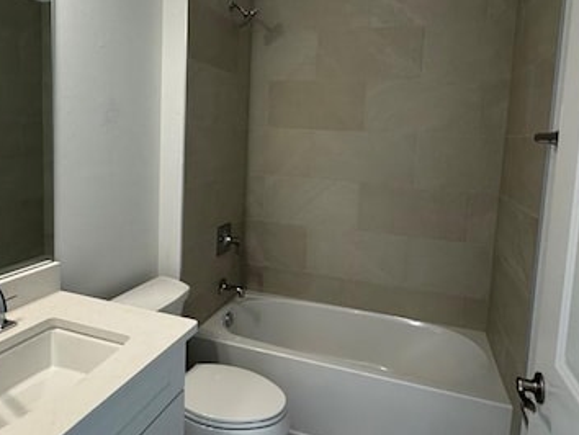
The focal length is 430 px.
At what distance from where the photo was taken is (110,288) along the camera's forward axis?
5.61 feet

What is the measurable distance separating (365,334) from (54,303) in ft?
5.80

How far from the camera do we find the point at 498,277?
2217 mm

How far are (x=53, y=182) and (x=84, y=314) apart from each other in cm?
45

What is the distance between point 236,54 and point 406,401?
74.5 inches

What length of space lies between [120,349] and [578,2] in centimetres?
130

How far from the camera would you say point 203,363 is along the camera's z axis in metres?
2.08

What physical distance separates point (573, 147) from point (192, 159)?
60.0 inches

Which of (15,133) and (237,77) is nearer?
(15,133)

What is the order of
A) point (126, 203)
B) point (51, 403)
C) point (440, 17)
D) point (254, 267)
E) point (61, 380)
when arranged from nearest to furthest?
1. point (51, 403)
2. point (61, 380)
3. point (126, 203)
4. point (440, 17)
5. point (254, 267)

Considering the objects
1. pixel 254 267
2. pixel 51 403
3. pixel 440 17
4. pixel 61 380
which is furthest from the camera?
pixel 254 267

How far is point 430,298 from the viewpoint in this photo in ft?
8.19

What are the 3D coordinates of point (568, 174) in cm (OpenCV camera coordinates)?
(55, -9, 88)

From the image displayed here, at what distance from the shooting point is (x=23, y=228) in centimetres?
131

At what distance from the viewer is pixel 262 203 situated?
8.76 ft

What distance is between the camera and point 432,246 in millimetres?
2446

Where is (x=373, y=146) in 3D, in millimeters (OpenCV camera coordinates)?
(468, -419, 2439)

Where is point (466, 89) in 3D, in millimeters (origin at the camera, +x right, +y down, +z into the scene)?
(917, -685, 2245)

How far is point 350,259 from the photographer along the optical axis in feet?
8.51

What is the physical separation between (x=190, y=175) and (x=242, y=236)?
0.80 meters

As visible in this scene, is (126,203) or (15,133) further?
(126,203)

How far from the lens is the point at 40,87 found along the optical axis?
1277 millimetres

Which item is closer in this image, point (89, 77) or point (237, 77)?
point (89, 77)
